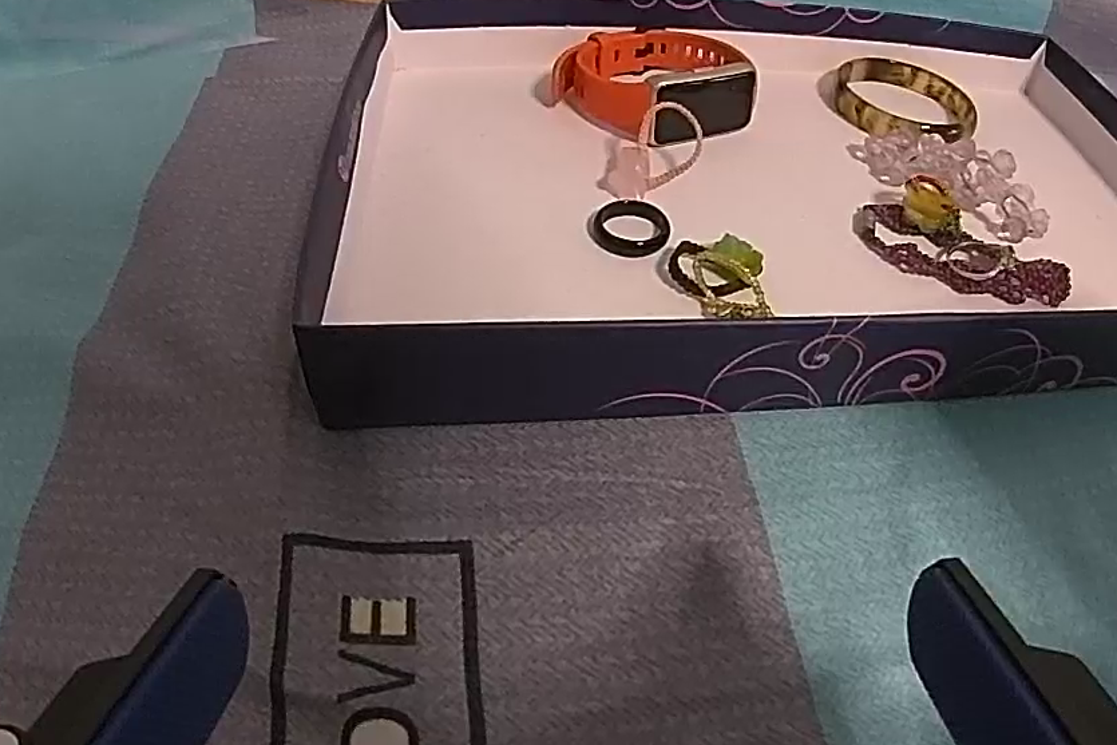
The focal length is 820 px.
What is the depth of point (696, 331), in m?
0.17
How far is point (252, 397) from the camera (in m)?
0.19
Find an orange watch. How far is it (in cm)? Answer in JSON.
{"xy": [713, 83], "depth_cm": 26.5}
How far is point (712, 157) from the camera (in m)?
0.27
